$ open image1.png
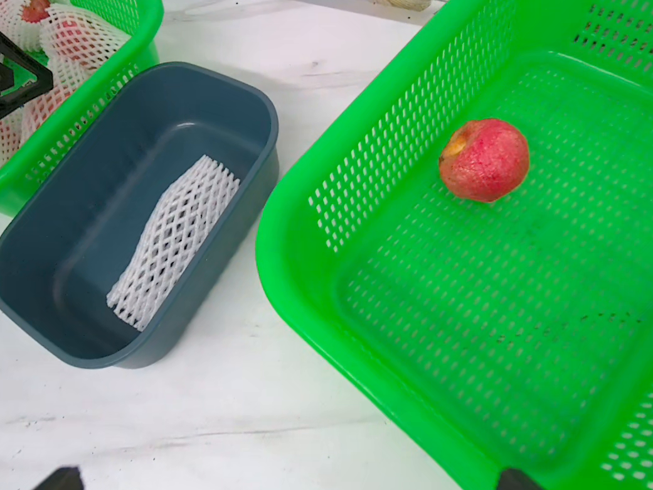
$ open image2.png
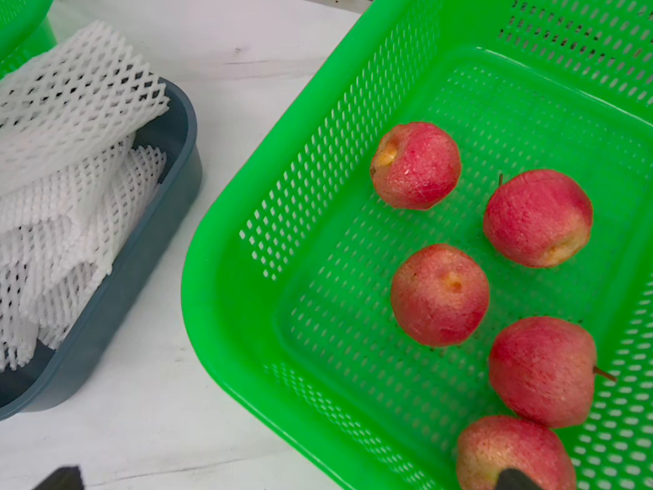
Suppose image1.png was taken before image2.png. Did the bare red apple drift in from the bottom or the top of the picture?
the top

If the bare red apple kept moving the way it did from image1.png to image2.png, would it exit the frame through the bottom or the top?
the bottom

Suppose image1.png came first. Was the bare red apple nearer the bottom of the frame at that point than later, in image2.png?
no

